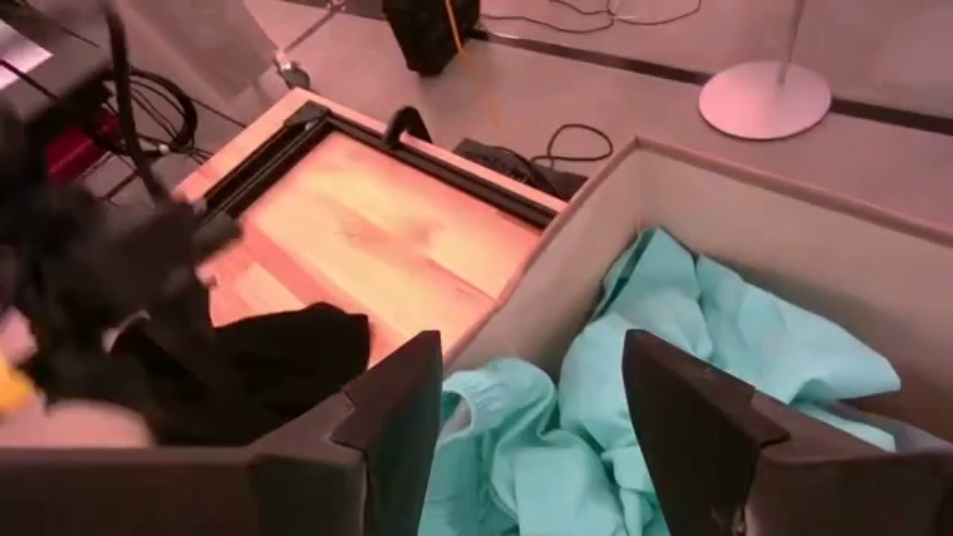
<question>Across and up/down, how far is the black garment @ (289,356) from where the TCP is pointing?</question>
<answer>Left: 21 cm, then down: 20 cm</answer>
<question>The cloth @ (524,448) — depth?</question>
<answer>Roughly 27 cm</answer>
<question>What advance is still needed to bring the fingertips level with the black garment?</question>
<answer>Roughly 34 cm</answer>
<question>in gripper-cam coordinates, is the cloth @ (524,448) an up move or a down move?</question>
<answer>Down</answer>
